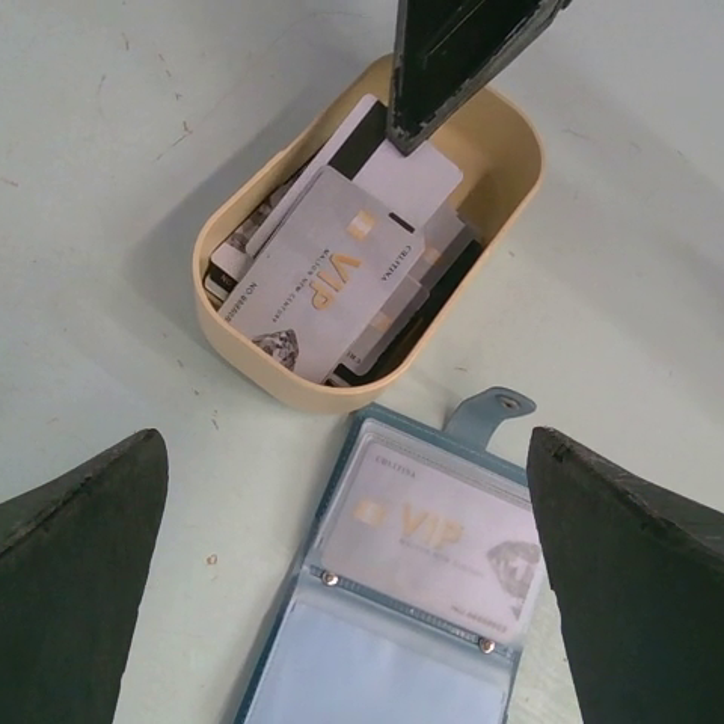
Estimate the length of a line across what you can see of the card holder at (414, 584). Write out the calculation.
Real size ≈ 9.7 cm
Edges: (308, 537), (533, 604)
Apparent size = √((533 - 308)² + (604 - 537)²) = 235 px
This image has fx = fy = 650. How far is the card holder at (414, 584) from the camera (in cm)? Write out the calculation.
Distance from the camera = focal length × real size / apparent size = 650 × 9.7 / 235 = 26.8 cm
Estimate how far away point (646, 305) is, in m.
0.355
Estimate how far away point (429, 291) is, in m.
0.302
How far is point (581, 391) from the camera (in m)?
0.327
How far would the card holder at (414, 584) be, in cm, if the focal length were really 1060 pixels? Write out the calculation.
Distance from the camera = focal length × real size / apparent size = 1060 × 9.7 / 235 = 43.8 cm
